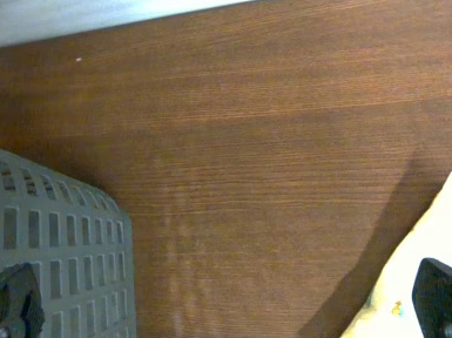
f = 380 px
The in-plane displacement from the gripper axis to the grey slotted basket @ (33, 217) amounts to 0.150 m to the left and 0.104 m down.
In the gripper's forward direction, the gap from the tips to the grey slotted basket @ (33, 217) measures 0.167 m.
